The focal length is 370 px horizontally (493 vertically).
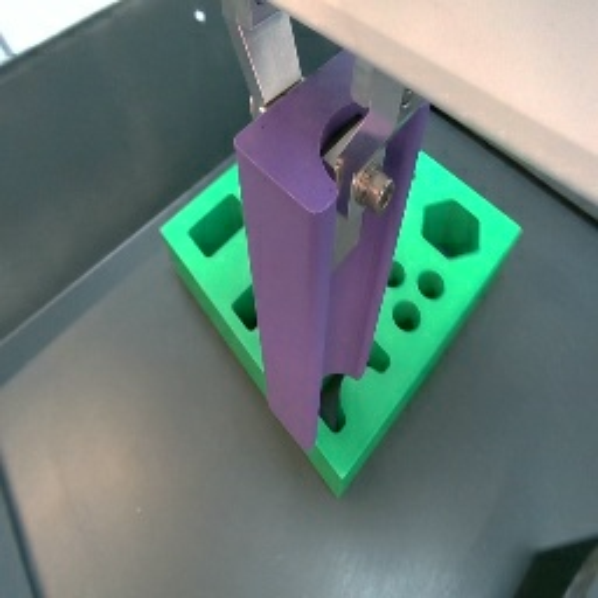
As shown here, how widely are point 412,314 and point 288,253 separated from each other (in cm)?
20.0

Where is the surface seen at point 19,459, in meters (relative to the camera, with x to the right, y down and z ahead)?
(-0.228, 0.101, 0.303)

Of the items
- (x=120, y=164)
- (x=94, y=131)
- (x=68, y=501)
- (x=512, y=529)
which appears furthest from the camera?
(x=120, y=164)

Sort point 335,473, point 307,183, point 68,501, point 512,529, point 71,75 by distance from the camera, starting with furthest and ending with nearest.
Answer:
point 71,75 > point 68,501 > point 512,529 > point 335,473 > point 307,183

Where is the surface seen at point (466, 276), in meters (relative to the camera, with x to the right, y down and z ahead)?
(0.142, -0.013, 0.296)

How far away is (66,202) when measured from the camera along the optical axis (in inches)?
13.66

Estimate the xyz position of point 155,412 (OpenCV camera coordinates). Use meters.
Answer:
(-0.119, 0.074, 0.315)

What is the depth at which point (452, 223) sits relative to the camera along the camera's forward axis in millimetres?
345

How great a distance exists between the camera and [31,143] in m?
0.31

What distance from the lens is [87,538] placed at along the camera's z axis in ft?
0.90

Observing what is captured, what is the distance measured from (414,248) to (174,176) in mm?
267

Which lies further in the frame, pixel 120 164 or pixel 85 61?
pixel 120 164

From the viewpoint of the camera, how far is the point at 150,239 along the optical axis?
39.6cm

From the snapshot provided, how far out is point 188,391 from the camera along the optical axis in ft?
1.05

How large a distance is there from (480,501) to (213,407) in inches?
8.59

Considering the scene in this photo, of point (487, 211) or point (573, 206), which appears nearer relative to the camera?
point (487, 211)

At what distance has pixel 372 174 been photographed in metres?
0.11

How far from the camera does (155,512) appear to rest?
28.1cm

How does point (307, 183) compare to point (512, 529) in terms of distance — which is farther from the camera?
point (512, 529)

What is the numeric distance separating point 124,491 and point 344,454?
0.585ft

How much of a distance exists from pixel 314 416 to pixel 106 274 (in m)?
0.29

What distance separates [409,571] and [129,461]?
22.6cm

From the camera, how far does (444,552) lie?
0.26m
